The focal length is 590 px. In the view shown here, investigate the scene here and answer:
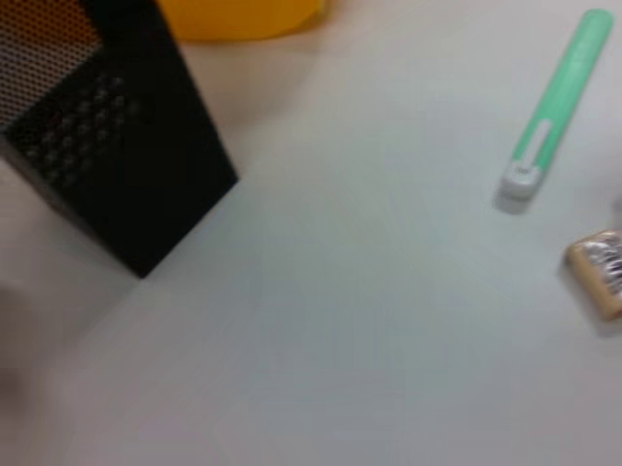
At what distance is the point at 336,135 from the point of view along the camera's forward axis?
0.304 m

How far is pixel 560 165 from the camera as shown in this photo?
0.275 meters

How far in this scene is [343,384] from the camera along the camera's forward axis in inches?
9.44

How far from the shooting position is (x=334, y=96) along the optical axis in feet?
1.042

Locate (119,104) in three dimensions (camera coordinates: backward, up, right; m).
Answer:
(-0.213, 0.047, -0.066)

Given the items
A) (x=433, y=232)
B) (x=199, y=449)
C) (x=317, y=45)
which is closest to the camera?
(x=199, y=449)

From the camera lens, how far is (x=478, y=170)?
0.280 meters

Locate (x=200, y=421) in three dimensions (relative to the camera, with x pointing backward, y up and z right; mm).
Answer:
(-241, -76, -42)

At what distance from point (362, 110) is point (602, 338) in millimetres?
156

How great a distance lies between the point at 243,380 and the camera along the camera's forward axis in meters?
0.247

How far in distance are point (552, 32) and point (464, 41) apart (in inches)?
1.79

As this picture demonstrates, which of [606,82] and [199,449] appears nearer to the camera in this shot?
[199,449]

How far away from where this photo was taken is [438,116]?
0.300 metres

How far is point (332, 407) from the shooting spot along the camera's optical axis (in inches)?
9.29

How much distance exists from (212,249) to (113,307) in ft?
0.170

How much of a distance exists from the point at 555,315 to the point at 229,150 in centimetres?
17.4

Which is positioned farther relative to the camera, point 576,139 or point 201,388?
point 576,139

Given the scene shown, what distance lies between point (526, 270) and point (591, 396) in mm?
55

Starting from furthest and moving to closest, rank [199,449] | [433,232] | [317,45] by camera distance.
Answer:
[317,45]
[433,232]
[199,449]

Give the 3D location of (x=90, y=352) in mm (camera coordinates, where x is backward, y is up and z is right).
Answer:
(-264, -52, -94)

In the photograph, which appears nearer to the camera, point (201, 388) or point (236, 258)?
point (201, 388)

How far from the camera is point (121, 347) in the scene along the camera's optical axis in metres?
0.264

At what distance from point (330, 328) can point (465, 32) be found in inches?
7.29
